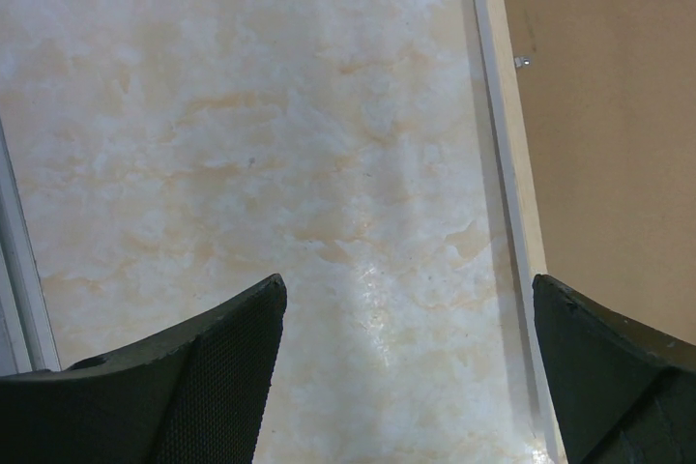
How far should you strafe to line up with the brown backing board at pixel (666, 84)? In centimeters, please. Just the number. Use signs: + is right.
22.5

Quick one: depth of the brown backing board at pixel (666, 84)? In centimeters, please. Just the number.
36.4

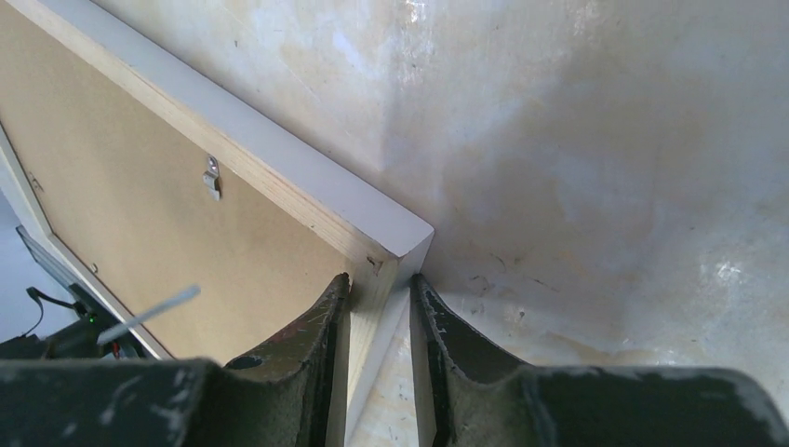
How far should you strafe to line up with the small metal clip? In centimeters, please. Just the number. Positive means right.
-7.9

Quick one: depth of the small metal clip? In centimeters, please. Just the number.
18.3

